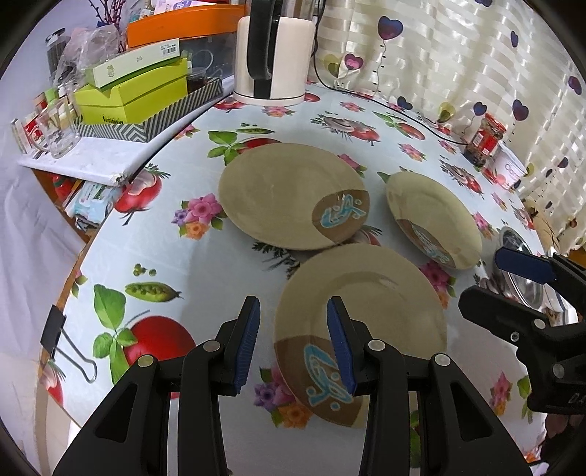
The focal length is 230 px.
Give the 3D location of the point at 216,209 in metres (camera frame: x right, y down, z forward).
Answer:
(-0.073, -0.035, 0.210)

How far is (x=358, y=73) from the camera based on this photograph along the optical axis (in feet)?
1.411

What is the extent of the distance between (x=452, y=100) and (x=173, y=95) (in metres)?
0.651

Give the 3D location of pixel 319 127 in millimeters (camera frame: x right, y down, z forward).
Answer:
(45, -188, 322)

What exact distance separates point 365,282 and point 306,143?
0.682 ft

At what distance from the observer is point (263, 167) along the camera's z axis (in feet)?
0.757

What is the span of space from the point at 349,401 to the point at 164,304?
0.157 m

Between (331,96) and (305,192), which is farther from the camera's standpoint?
(331,96)

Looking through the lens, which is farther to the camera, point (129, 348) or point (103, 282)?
point (103, 282)

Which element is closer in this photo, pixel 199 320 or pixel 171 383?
pixel 171 383

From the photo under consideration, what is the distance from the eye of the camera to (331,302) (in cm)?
11.4

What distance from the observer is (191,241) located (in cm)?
18.9

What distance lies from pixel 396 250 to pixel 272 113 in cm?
29.4

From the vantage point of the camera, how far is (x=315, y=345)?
149 millimetres

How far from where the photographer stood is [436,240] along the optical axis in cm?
21.2

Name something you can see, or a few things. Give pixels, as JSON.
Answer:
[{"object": "steel bowl", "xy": [530, 292]}, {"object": "binder clip", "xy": [59, 330]}]

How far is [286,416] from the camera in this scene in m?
0.124

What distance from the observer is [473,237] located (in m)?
0.218
